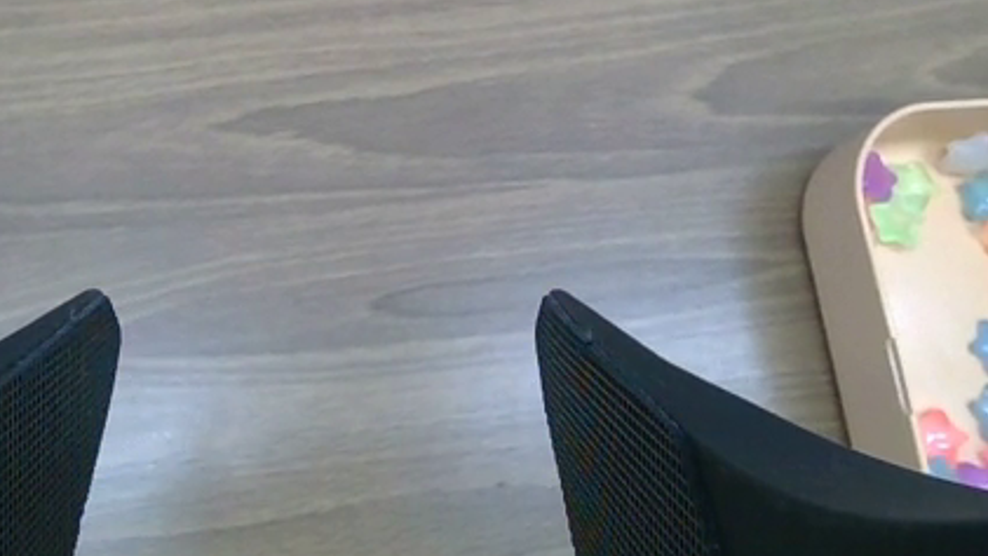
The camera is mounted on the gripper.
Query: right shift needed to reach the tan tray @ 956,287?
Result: yes
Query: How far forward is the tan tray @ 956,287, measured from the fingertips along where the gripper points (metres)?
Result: 0.117
